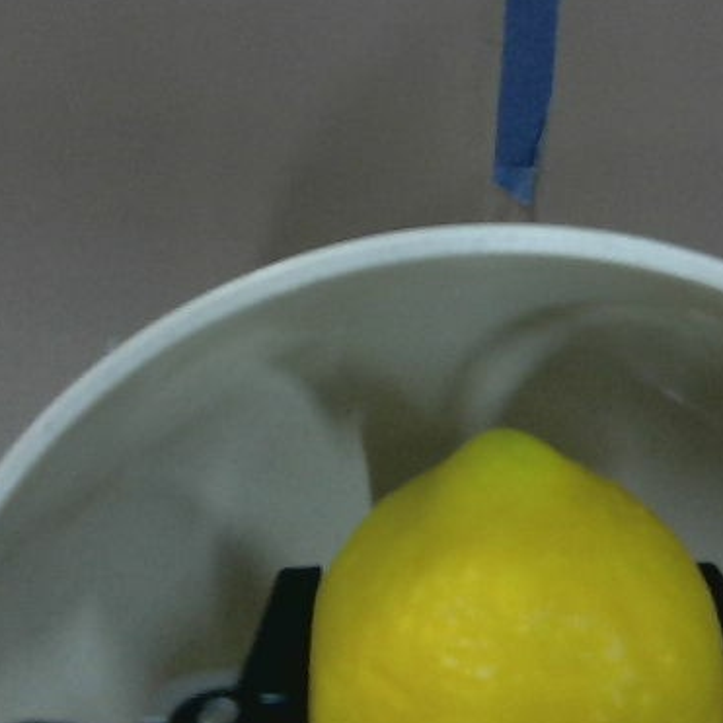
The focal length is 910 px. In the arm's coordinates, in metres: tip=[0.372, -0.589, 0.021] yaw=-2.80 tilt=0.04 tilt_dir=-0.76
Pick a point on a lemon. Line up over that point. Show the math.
Lemon: pixel (509, 607)
Where the gripper would land: (490, 563)
Gap right in the picture ≈ -0.001 m
Gap up in the picture ≈ 0.022 m, after correcting for the viewing angle (in raw pixels, the point is below the landing spot)
Picture right, in the arm's axes = (cos(yaw), sin(yaw)) = (cos(-2.80), sin(-2.80)) = (-0.942, -0.335)
Picture up, in the arm's axes = (-sin(yaw), cos(yaw)) = (0.335, -0.942)
Move = gap right × picture right + gap up × picture up = -0.001 × (-0.942, -0.335) + 0.022 × (0.335, -0.942) = (0.008, -0.020) m
Target = tip + move = (0.372, -0.589) + (0.008, -0.020) = (0.380, -0.609) m
Length of the move = √(0.008² + (-0.020)²) = 0.022 m
Lined up to begin with (within 0.02 m)? 0.022 ≥ 0.02, so no
